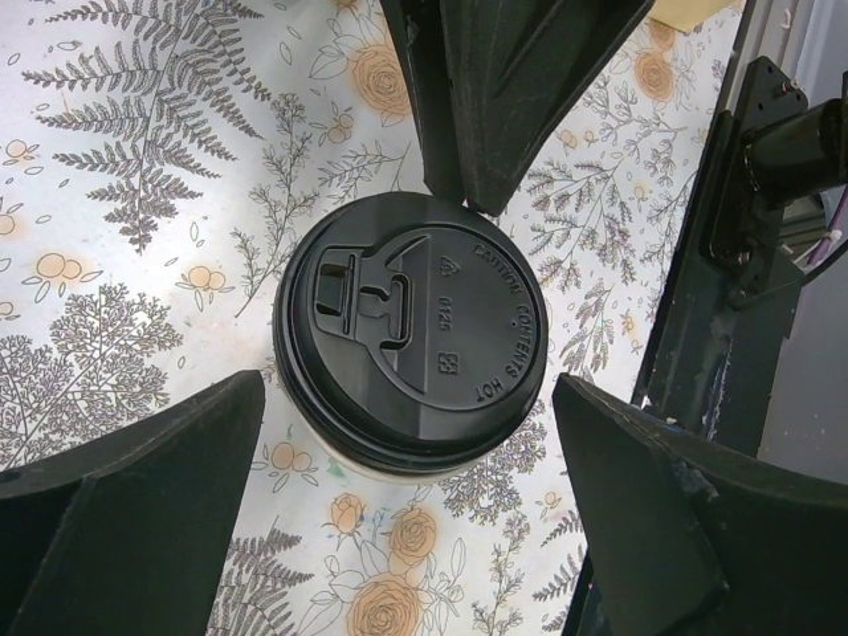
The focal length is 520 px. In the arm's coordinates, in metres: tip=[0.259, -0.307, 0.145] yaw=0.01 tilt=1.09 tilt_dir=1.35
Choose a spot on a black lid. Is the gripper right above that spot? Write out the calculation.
Black lid: at (411, 331)
Where the gripper would land: (408, 385)
Error right in the image ≈ -0.004 m
Error up in the image ≈ 0.013 m
Image right, in the arm's axes = (cos(yaw), sin(yaw)) = (cos(0.01), sin(0.01)) = (1.000, 0.010)
Image up, in the arm's axes = (-sin(yaw), cos(yaw)) = (-0.010, 1.000)
Move = error right × image right + error up × image up = -0.004 × (1.000, 0.010) + 0.013 × (-0.010, 1.000) = (-0.004, 0.013) m
Target = tip + move = (0.259, -0.307) + (-0.004, 0.013) = (0.255, -0.294) m
Length of the move = √((-0.004)² + 0.013²) = 0.014 m
Lined up (within 0.02 m)? 0.014 < 0.02, so yes
